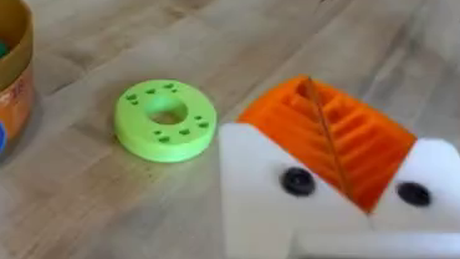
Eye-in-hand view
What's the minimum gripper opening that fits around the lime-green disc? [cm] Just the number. 8.5
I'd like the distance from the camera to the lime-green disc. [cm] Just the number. 40.5
